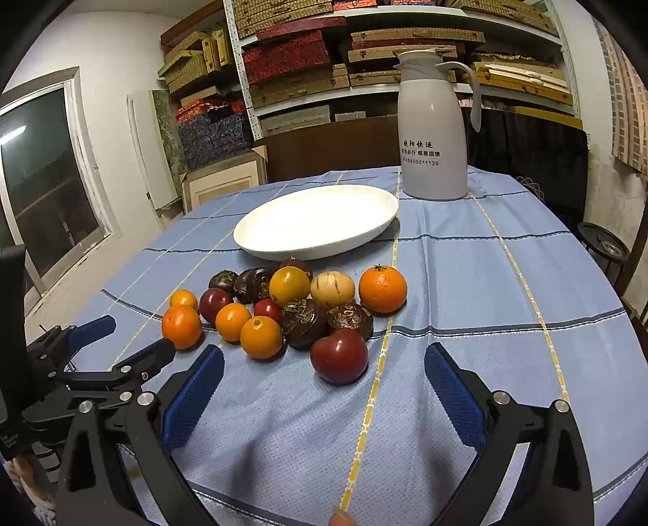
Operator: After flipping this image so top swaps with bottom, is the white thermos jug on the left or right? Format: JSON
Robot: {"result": "right"}
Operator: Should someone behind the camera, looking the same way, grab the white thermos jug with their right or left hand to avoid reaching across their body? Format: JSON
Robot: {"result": "right"}
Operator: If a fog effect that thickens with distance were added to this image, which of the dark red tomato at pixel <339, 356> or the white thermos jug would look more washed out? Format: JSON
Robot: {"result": "the white thermos jug"}
